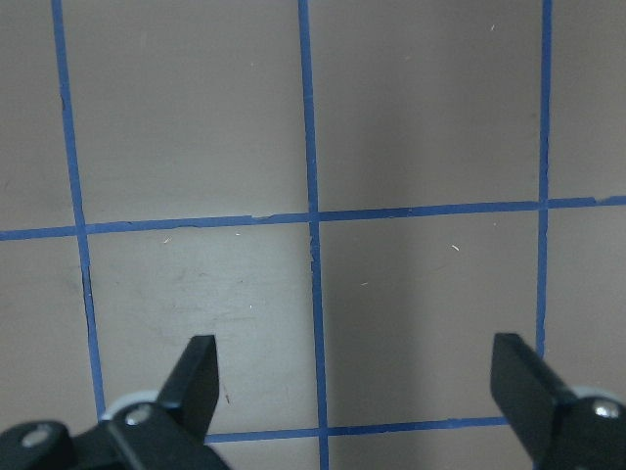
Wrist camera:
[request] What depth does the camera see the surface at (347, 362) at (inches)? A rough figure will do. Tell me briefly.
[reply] Seen from the camera, the surface at (347, 362) lies at a depth of 20 in.
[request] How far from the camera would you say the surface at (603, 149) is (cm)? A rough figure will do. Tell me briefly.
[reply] The camera is separated from the surface at (603, 149) by 47 cm.
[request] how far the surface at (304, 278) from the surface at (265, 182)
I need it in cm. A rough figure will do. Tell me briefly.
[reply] Measured point to point, the surface at (304, 278) and the surface at (265, 182) are 11 cm apart.
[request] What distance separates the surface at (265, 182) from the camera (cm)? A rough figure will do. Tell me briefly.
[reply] From where the picture was taken, the surface at (265, 182) is about 47 cm away.
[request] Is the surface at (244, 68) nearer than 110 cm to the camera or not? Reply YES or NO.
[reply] YES
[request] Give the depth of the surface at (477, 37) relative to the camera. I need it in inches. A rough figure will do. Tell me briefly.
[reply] Along the camera's viewing axis, the surface at (477, 37) is 18 in out.
